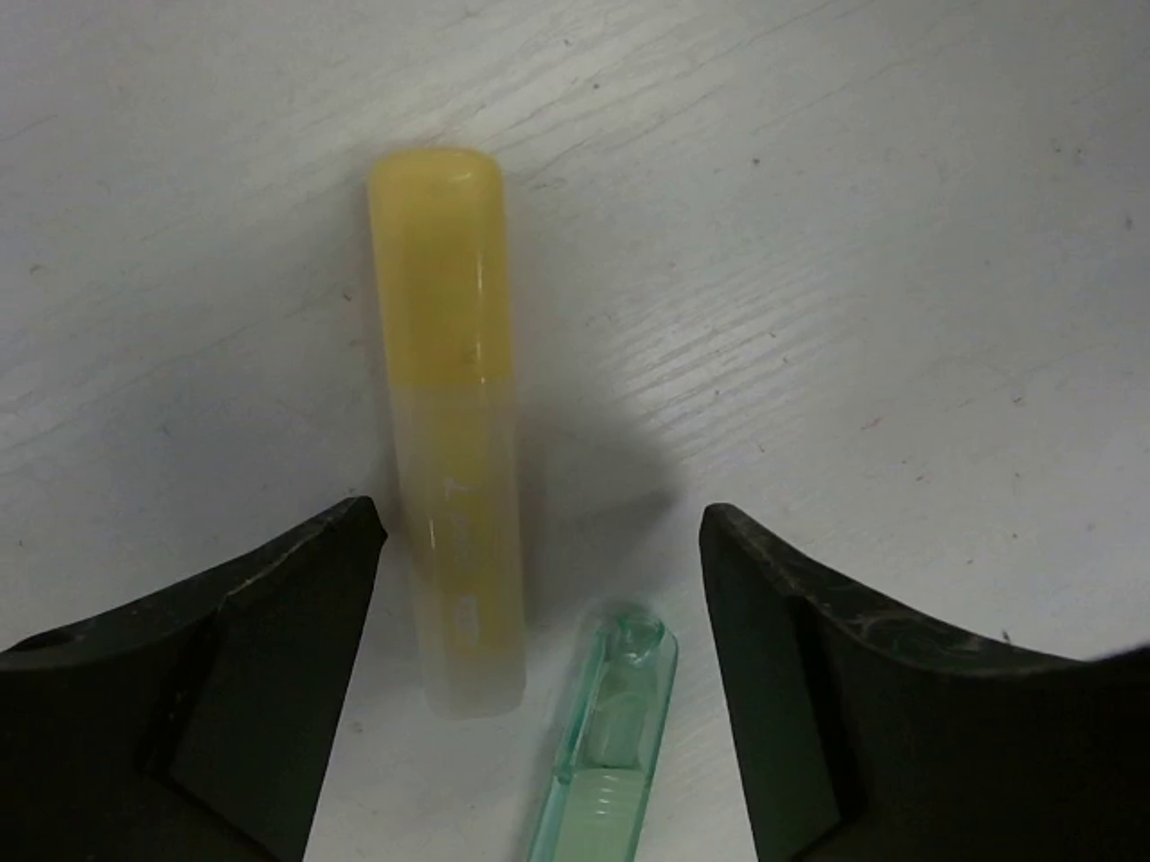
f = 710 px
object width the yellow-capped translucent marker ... 2.4 centimetres.
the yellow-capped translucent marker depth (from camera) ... 12.2 centimetres.
